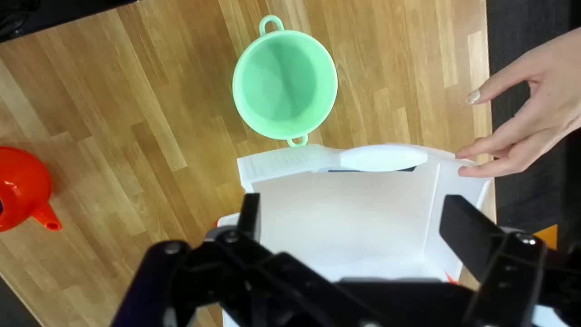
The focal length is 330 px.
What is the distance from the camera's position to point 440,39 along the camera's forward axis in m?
0.576

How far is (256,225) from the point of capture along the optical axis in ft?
0.424

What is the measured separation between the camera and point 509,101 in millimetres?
1564

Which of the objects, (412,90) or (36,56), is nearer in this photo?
(36,56)

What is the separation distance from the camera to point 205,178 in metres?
0.561

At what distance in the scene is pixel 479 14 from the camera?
578mm

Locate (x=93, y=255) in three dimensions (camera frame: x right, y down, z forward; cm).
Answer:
(-33.4, 15.4, 56.4)

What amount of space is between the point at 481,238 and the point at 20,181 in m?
0.541

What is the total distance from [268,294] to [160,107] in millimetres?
474

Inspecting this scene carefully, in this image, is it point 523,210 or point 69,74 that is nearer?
point 69,74

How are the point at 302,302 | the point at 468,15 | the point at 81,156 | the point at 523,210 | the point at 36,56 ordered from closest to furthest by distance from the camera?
the point at 302,302 → the point at 36,56 → the point at 81,156 → the point at 468,15 → the point at 523,210

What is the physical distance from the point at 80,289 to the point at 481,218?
659 mm

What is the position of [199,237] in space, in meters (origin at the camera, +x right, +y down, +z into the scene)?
(-0.163, 0.129, 0.596)

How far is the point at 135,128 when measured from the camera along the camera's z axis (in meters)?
0.509

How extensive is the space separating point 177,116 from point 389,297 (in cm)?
48.5

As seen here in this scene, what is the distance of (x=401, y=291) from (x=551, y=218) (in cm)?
236.0

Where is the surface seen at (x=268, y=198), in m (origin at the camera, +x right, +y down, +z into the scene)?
(-0.024, 0.036, 0.361)

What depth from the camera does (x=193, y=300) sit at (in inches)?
4.40

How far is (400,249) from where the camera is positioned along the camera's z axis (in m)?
0.422

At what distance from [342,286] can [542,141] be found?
1.028 feet

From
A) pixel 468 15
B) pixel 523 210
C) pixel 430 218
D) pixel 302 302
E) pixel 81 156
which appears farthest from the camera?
pixel 523 210

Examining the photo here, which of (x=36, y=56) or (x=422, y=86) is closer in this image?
(x=36, y=56)

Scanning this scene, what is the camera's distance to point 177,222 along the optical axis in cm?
57.6
